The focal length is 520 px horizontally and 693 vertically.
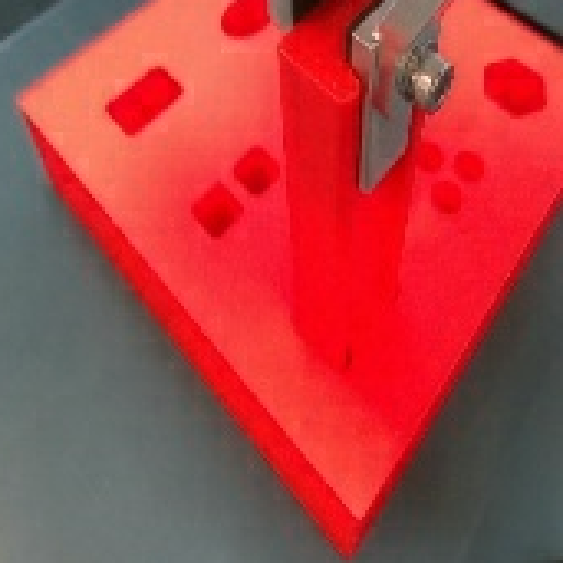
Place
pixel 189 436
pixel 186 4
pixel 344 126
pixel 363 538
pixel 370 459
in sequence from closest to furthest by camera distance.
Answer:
pixel 344 126 < pixel 370 459 < pixel 363 538 < pixel 189 436 < pixel 186 4

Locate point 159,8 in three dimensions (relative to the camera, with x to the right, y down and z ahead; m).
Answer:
(-0.070, -0.119, 0.294)

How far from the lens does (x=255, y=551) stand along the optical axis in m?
0.217

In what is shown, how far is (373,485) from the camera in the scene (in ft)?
0.584

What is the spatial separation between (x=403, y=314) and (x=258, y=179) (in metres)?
0.092

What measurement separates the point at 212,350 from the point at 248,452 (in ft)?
0.152

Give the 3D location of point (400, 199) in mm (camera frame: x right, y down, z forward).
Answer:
(40, -21, 170)

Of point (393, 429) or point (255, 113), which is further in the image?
point (255, 113)

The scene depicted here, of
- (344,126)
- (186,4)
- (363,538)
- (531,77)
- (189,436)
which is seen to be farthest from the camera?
(186,4)

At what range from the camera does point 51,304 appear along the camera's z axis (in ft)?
0.886

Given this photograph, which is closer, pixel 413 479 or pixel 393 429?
pixel 393 429

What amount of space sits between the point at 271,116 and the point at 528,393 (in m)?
0.162

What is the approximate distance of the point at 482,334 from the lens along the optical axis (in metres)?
0.239

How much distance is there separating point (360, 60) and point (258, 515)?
0.510 feet

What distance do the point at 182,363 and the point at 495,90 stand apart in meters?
0.205

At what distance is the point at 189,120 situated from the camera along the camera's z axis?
255 mm

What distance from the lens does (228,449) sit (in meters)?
0.236

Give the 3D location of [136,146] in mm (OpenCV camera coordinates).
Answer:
(-69, -49, 247)

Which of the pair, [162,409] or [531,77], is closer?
[162,409]

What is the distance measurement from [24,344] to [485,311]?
0.710 feet

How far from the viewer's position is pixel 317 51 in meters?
0.129

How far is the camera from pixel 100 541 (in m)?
0.221

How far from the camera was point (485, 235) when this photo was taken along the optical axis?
0.726 feet
